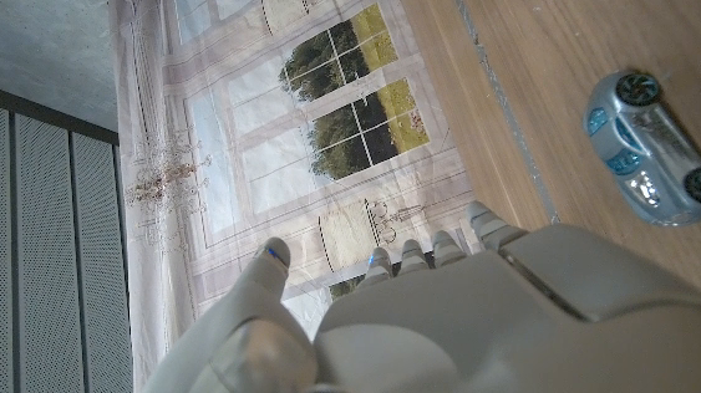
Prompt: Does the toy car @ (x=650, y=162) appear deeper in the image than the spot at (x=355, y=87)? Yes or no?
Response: No.

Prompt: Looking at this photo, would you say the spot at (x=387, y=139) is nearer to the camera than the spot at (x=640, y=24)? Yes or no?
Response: No.

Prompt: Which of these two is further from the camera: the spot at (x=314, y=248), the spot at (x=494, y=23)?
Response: The spot at (x=314, y=248).

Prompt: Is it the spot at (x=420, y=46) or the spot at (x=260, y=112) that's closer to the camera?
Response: The spot at (x=420, y=46).

